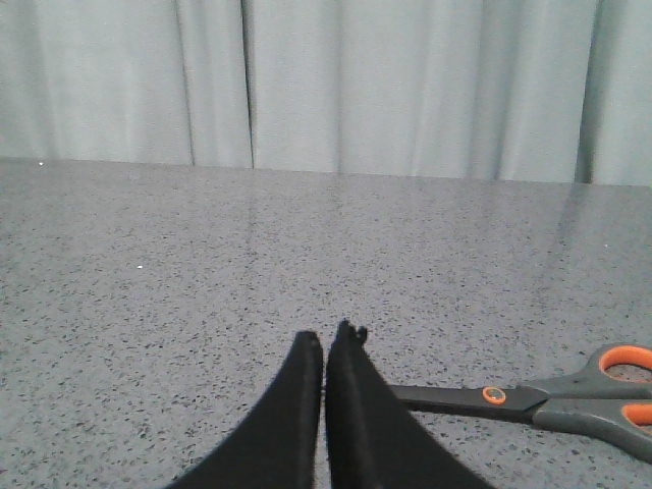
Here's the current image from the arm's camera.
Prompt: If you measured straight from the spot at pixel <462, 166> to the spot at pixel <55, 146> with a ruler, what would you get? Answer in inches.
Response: 18.9

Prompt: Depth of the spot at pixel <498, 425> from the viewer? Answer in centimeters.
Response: 23.2

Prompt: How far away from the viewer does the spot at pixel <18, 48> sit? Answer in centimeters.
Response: 55.2

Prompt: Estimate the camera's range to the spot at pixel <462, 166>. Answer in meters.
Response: 0.605

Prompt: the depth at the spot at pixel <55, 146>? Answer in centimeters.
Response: 59.3

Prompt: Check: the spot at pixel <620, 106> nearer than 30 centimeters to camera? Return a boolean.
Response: False

